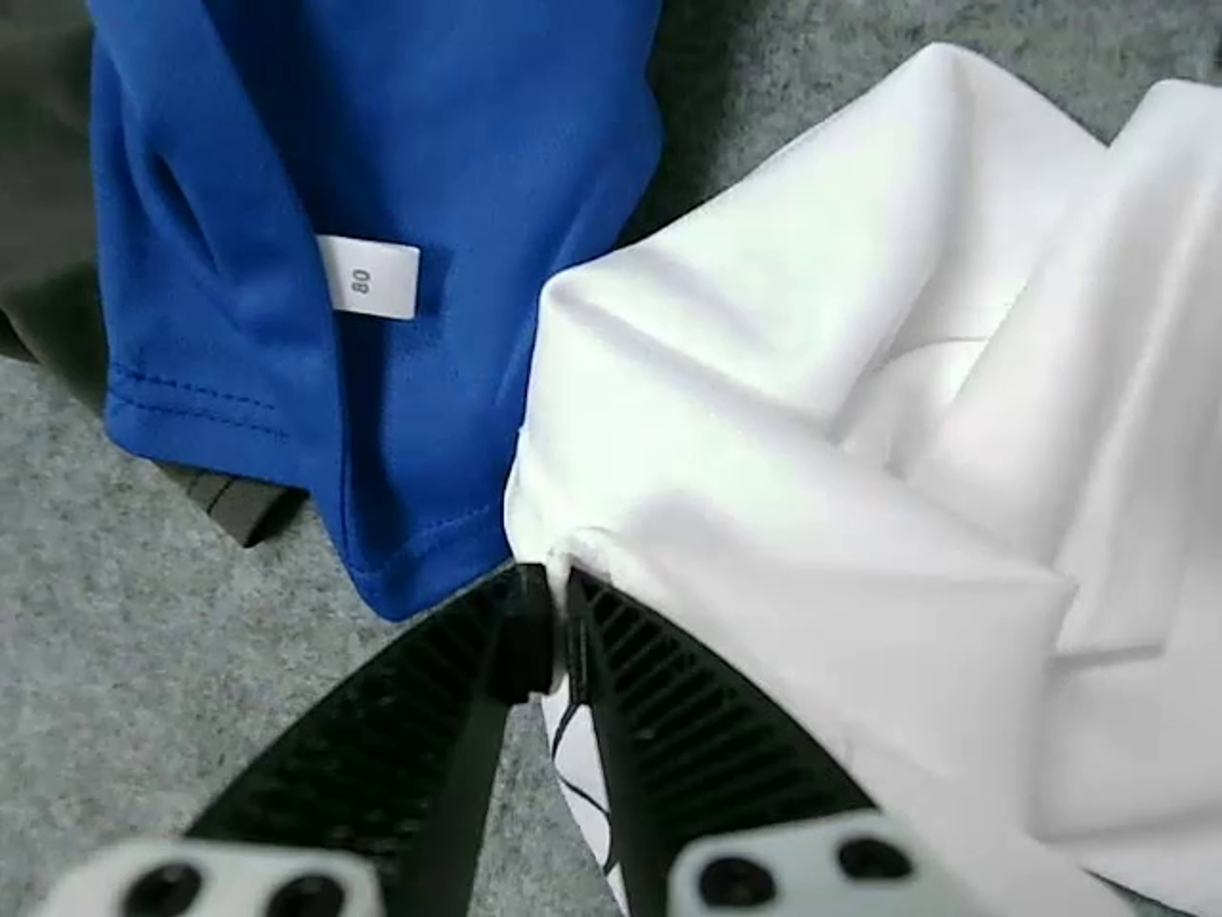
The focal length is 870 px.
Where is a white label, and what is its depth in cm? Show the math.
Location: (371, 276)
Edge pixels: (326, 273), (416, 284)
Size in the image = √((416 - 326)² + (284 - 273)²) = 91 px
True size ≈ 1.6 cm
Distance = focal length · true size / size in the image = 870 · 1.6 / 91 = 15.3 cm
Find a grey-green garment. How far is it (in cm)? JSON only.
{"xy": [52, 325], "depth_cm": 19.9}
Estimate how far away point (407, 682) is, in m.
0.100
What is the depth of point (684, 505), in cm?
13.0
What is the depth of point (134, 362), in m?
0.176
